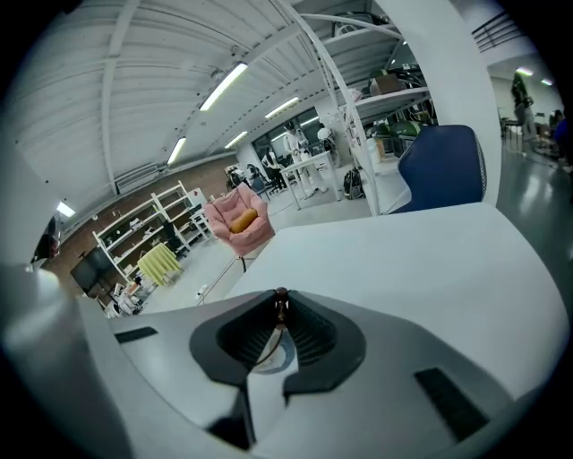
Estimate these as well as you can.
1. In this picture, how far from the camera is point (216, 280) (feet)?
5.3 ft.
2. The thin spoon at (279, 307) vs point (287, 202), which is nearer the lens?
The thin spoon at (279, 307).
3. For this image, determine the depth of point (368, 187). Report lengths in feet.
5.3 ft.
